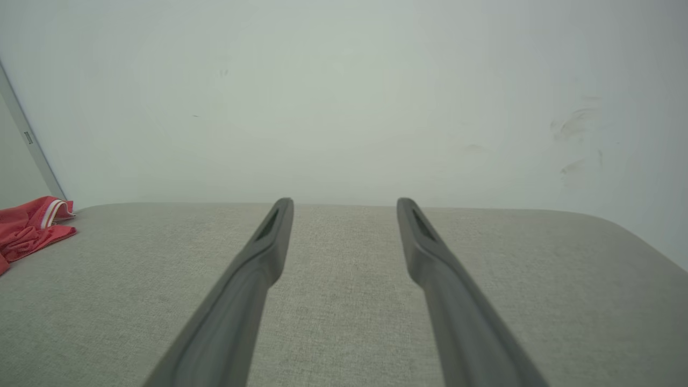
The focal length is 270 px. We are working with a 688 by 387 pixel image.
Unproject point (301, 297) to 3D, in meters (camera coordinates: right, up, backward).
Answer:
(-0.045, -0.114, -0.277)

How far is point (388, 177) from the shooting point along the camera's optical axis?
62.2 cm

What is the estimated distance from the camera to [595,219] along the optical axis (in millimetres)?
424

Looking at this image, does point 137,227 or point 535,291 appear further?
point 137,227

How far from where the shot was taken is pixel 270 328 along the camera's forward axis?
245 millimetres

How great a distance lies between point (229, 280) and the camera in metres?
0.071

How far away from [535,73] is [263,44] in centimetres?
54.6

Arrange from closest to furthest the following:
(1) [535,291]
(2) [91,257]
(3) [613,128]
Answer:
(1) [535,291] → (2) [91,257] → (3) [613,128]

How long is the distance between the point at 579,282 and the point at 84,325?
1.745 ft

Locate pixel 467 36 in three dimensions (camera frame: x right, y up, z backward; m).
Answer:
(0.232, 0.290, -0.485)

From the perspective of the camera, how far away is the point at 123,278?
12.58 inches

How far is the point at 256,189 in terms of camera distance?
2.277 feet

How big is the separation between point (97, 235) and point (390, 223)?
1.619ft

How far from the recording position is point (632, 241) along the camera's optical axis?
35.6 cm

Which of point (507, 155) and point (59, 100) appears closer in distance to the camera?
point (507, 155)

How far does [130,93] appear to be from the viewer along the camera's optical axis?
644 mm

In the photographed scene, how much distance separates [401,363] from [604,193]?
643mm

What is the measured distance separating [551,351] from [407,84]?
48.1 centimetres

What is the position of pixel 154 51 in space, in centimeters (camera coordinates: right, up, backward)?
(-44.0, 32.4, -59.1)

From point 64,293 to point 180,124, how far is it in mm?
467

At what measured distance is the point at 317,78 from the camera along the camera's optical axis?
1.834 feet

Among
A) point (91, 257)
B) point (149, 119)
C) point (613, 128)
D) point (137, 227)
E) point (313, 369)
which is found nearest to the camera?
point (313, 369)

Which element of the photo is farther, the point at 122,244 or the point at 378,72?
the point at 378,72
